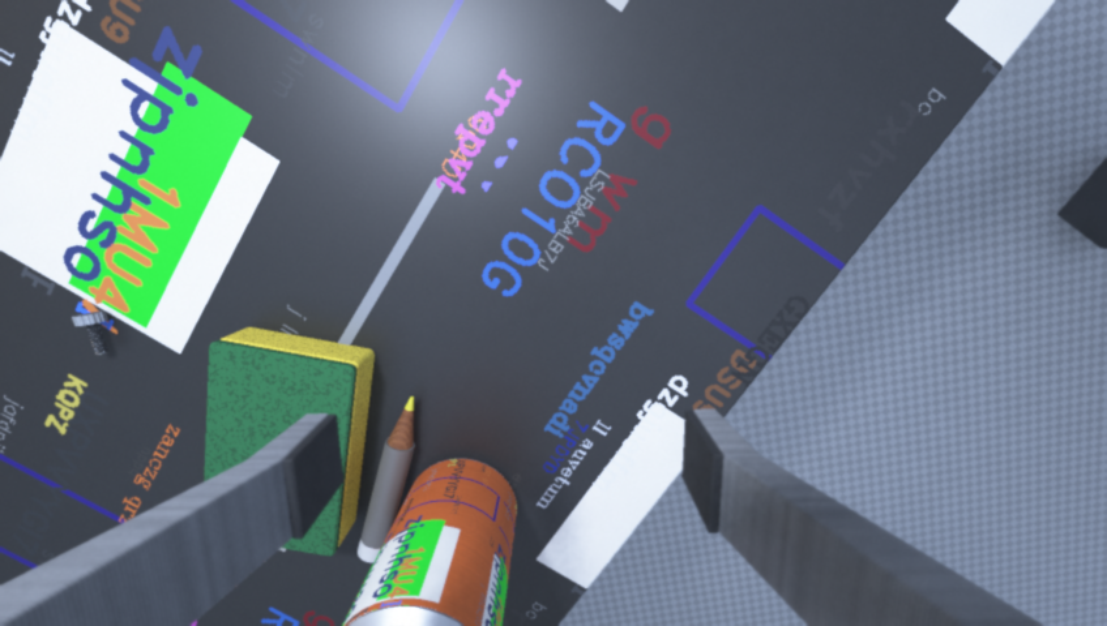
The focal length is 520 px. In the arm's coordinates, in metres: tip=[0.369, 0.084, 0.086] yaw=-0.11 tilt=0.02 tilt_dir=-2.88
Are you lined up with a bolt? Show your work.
Bolt: at (93, 329)
Where the gripper would land: (538, 309)
Offset right in the picture ≈ -0.246 m
Offset up in the picture ≈ -0.007 m
Picture right, in the arm's axes = (cos(yaw), sin(yaw)) = (cos(-0.11), sin(-0.11)) = (0.994, -0.110)
Picture up, in the arm's axes = (-sin(yaw), cos(yaw)) = (0.110, 0.994)
Move = offset right × picture right + offset up × picture up = -0.246 × (0.994, -0.110) + (-0.007) × (0.110, 0.994) = (-0.245, 0.020) m
Target = tip + move = (0.369, 0.084) + (-0.245, 0.020) = (0.124, 0.104) m
Length of the move = √((-0.245)² + 0.020²) = 0.246 m
Lined up (within 0.02 m)? 0.246 ≥ 0.02, so no
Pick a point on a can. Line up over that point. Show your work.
Can: at (444, 552)
Where the gripper would land: (538, 309)
Offset right in the picture ≈ -0.039 m
Offset up in the picture ≈ -0.091 m
Picture right, in the arm's axes = (cos(yaw), sin(yaw)) = (cos(-0.11), sin(-0.11)) = (0.994, -0.110)
Picture up, in the arm's axes = (-sin(yaw), cos(yaw)) = (0.110, 0.994)
Move = offset right × picture right + offset up × picture up = -0.039 × (0.994, -0.110) + (-0.091) × (0.110, 0.994) = (-0.049, -0.086) m
Target = tip + move = (0.369, 0.084) + (-0.049, -0.086) = (0.320, -0.002) m
Length of the move = √((-0.049)² + (-0.086)²) = 0.099 m
Lined up already (within 0.02 m)? 0.099 ≥ 0.02, so no
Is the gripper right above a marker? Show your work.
Marker: at (388, 485)
Where the gripper would land: (538, 309)
Offset right in the picture ≈ -0.087 m
Offset up in the picture ≈ -0.099 m
Picture right, in the arm's axes = (cos(yaw), sin(yaw)) = (cos(-0.11), sin(-0.11)) = (0.994, -0.110)
Picture up, in the arm's axes = (-sin(yaw), cos(yaw)) = (0.110, 0.994)
Move = offset right × picture right + offset up × picture up = -0.087 × (0.994, -0.110) + (-0.099) × (0.110, 0.994) = (-0.097, -0.089) m
Target = tip + move = (0.369, 0.084) + (-0.097, -0.089) = (0.272, -0.005) m
Length of the move = √((-0.097)² + (-0.089)²) = 0.132 m
Lined up (within 0.02 m)? 0.132 ≥ 0.02, so no
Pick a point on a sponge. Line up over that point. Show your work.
Sponge: at (276, 397)
Where the gripper would land: (538, 309)
Offset right in the picture ≈ -0.136 m
Offset up in the picture ≈ -0.038 m
Picture right, in the arm's axes = (cos(yaw), sin(yaw)) = (cos(-0.11), sin(-0.11)) = (0.994, -0.110)
Picture up, in the arm's axes = (-sin(yaw), cos(yaw)) = (0.110, 0.994)
Move = offset right × picture right + offset up × picture up = -0.136 × (0.994, -0.110) + (-0.038) × (0.110, 0.994) = (-0.139, -0.023) m
Target = tip + move = (0.369, 0.084) + (-0.139, -0.023) = (0.230, 0.061) m
Length of the move = √((-0.139)² + (-0.023)²) = 0.141 m
Lined up already (within 0.02 m)? 0.141 ≥ 0.02, so no
